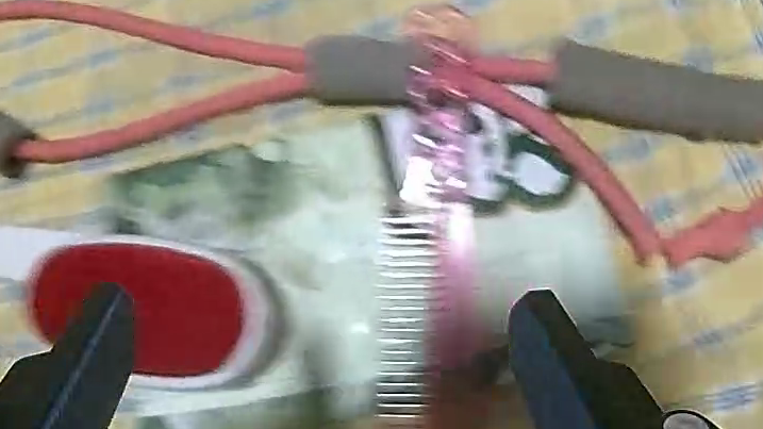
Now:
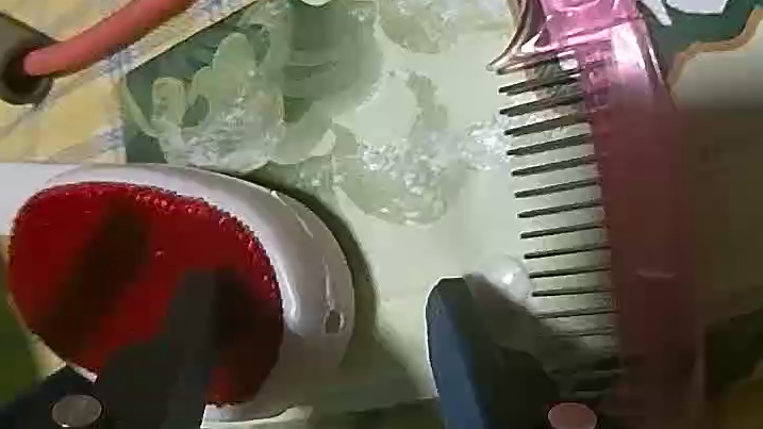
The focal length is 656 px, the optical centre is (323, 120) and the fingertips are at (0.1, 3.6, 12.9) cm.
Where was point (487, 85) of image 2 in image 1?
[373, 224]
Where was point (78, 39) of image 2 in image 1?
[66, 142]
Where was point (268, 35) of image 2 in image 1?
[231, 172]
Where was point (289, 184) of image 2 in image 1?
[248, 261]
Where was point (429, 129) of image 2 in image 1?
[331, 241]
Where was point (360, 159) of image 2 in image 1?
[286, 252]
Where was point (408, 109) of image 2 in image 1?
[320, 229]
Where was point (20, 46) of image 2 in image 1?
[14, 136]
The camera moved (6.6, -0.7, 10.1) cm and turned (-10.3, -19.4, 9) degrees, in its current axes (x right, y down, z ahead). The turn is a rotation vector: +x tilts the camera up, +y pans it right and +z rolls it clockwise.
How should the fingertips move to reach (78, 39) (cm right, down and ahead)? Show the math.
Match in image 1: (66, 142)
Lens distortion: small
Without the rotation = (66, 142) rotated by (10.3, 19.4, -9) degrees = (296, 46)
Parallax in x = 296 - 78 = 218 px
Pixels from centre = 296 - 323 = -27 px
Depth = (focal length × move right - pixels from centre × move ahead) / parallax = (656 × 6.6 - (-27) × 10.1) / 218 = (4329.6 - (-272.7)) / 218 = 4602.3 / 218 = 21.1 cm
Right of the camera ≈ -8.3 cm
Down from the camera ≈ -2.7 cm
Offset = (right, down, depth) - fingertips = (-8.3, -2.7, 21.1) - (0.1, 3.6, 12.9) = (-8.4, -6.3, 8.2) cm
Between the fingers? no
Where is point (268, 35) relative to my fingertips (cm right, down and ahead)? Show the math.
Match in image 1: (231, 172)
Lens distortion: small
Without the rotation = (231, 172) rotated by (10.3, 19.4, -9) degrees = (455, 49)
Parallax in x = 455 - 268 = 187 px
Pixels from centre = 455 - 323 = 132 px
Depth = (focal length × move right - pixels from centre × move ahead) / parallax = (656 × 6.6 - 132 × 10.1) / 187 = (4329.6 - 1333.2) / 187 = 2996.4 / 187 = 16.0 cm
Right of the camera = (x - centre x) × depth / focal length = (268 - 323) × 16.0 / 656 = -1.3 cm
Down from the camera = (y - centre y) × depth / focal length = (35 - 120) × 16.0 / 656 = -2.1 cm
Offset = (right, down, depth) - fingertips = (-1.3, -2.1, 16.0) - (0.1, 3.6, 12.9) = (-1.4, -5.7, 3.1) cm
Between the fingers? no
